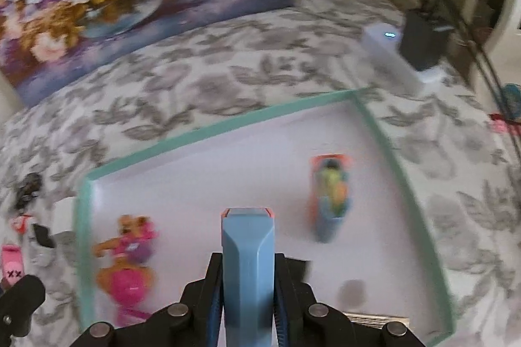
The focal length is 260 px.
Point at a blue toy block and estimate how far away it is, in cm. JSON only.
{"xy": [247, 230], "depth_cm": 8.8}
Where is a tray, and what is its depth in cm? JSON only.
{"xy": [250, 160], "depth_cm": 24.0}
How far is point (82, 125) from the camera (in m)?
0.33
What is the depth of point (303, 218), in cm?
21.0
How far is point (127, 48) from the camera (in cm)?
37.6
